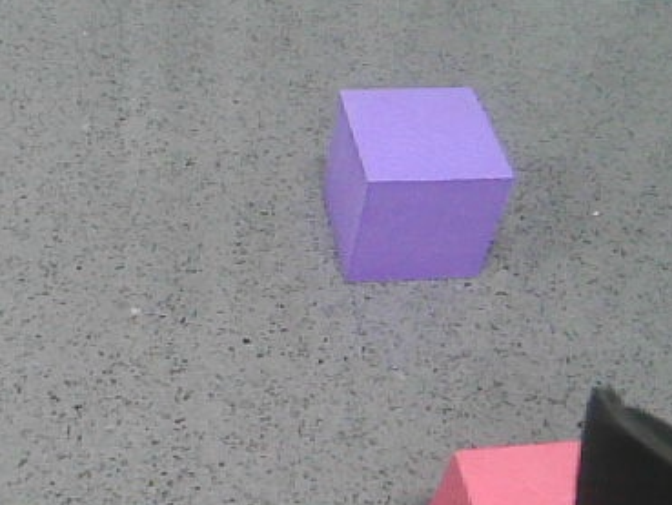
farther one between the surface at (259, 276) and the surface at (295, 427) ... The surface at (259, 276)
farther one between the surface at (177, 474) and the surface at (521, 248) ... The surface at (521, 248)
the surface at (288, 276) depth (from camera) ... 15.5 in
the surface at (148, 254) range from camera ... 15.4 in
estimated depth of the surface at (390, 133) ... 14.8 in
